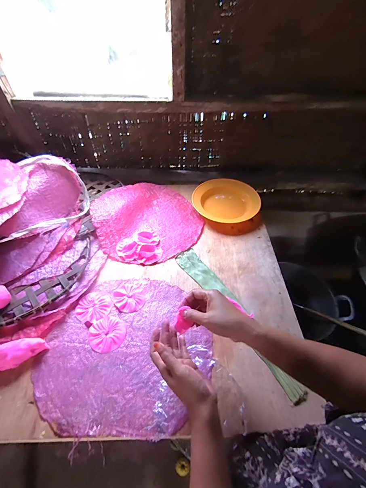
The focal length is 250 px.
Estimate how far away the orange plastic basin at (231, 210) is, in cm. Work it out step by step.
Endpoints: (191, 203), (261, 203)
Actual size ~ 22.8 cm
Size in pixels = 261 - 191 = 70 px
Depth = focal length * actual size / size in pixels = 250 * 22.8 / 70 = 81.4 cm
